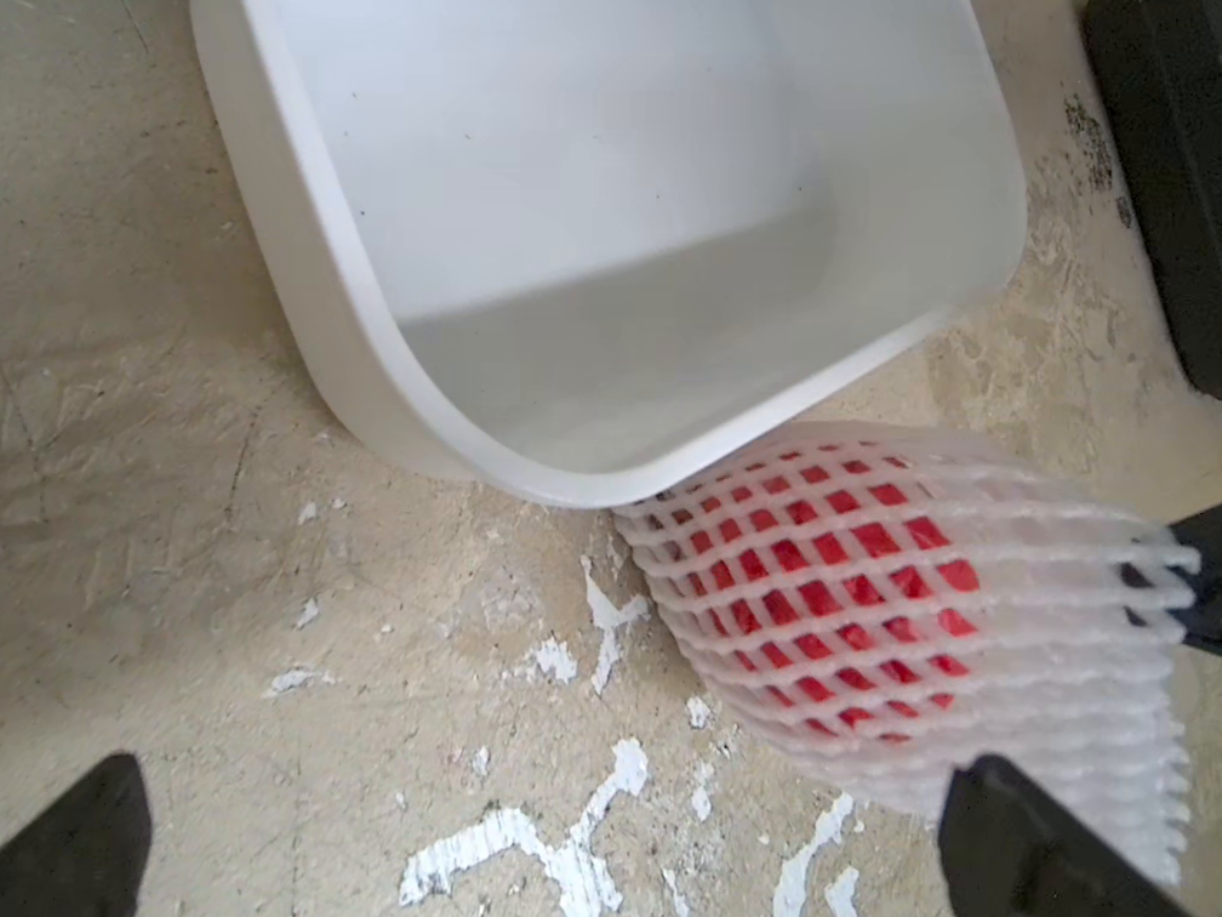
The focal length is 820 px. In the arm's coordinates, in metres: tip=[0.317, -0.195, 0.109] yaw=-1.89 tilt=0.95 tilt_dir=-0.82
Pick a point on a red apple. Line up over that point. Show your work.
Red apple: at (816, 596)
Going straight down, the gripper lands at: (297, 730)
Error right in the picture ≈ 0.093 m
Error up in the picture ≈ 0.025 m
Picture right, in the arm's axes = (cos(yaw), sin(yaw)) = (cos(-1.89), sin(-1.89)) = (-0.314, -0.949)
Picture up, in the arm's axes = (-sin(yaw), cos(yaw)) = (0.949, -0.314)
Move = error right × picture right + error up × picture up = 0.093 × (-0.314, -0.949) + 0.025 × (0.949, -0.314) = (-0.005, -0.096) m
Target = tip + move = (0.317, -0.195) + (-0.005, -0.096) = (0.312, -0.291) m
Length of the move = √((-0.005)² + (-0.096)²) = 0.096 m
Lined up before moving (within 0.02 m)? 0.096 ≥ 0.02, so no
